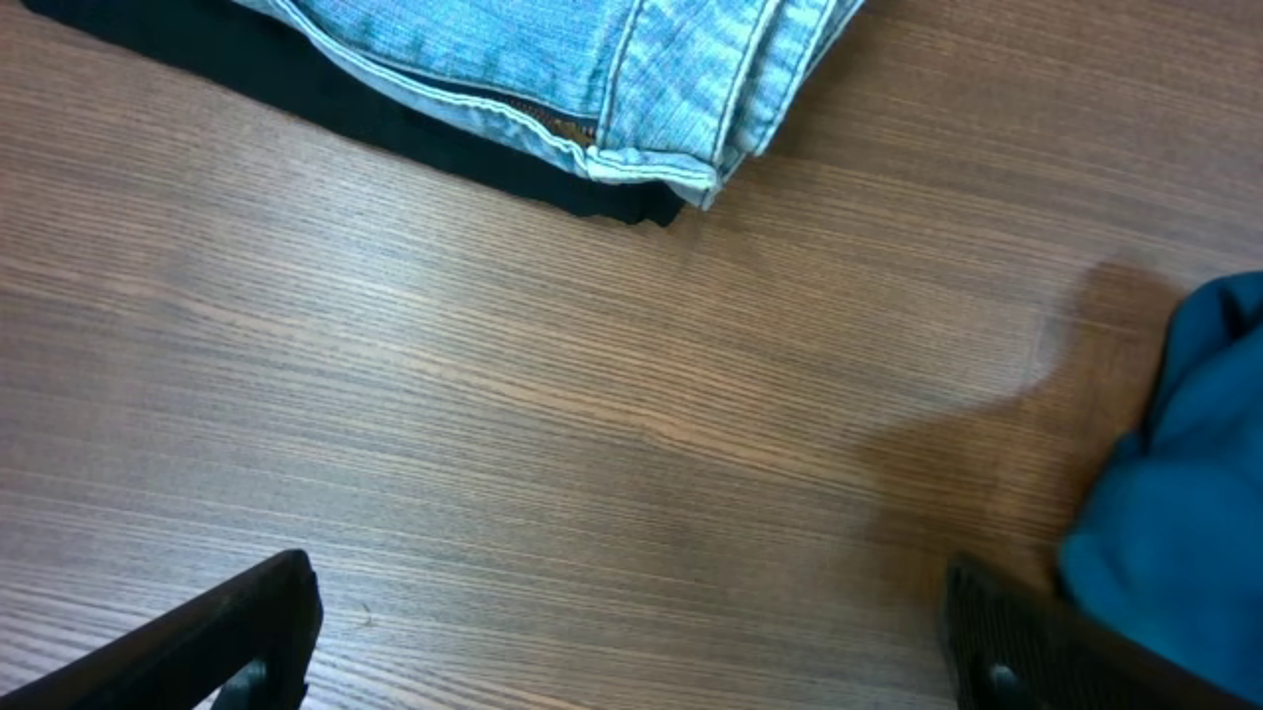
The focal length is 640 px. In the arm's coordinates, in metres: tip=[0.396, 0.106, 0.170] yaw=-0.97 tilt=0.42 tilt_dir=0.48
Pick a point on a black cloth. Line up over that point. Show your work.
Black cloth: at (212, 38)
Going straight down, the gripper lands at: (606, 420)
Error right in the picture ≈ -0.153 m
Error up in the picture ≈ 0.148 m
Picture right, in the arm's axes = (cos(yaw), sin(yaw)) = (cos(-0.97), sin(-0.97)) = (0.565, -0.825)
Picture up, in the arm's axes = (-sin(yaw), cos(yaw)) = (0.825, 0.565)
Move = error right × picture right + error up × picture up = -0.153 × (0.565, -0.825) + 0.148 × (0.825, 0.565) = (0.036, 0.210) m
Goal = tip + move = (0.396, 0.106) + (0.036, 0.210) = (0.432, 0.316) m
Length of the move = √(0.036² + 0.210²) = 0.213 m
Lined up already (within 0.02 m)? 0.213 ≥ 0.02, so no
